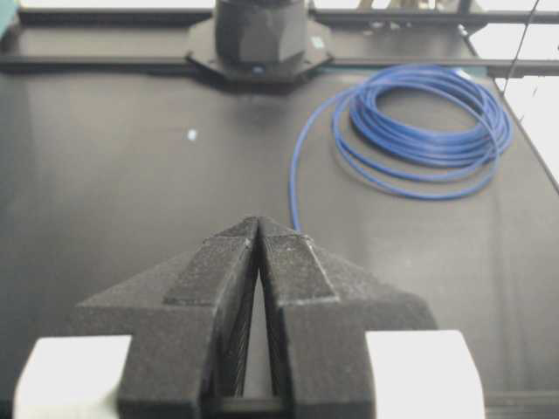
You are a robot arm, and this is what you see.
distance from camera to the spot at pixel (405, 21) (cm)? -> 68.1 centimeters.
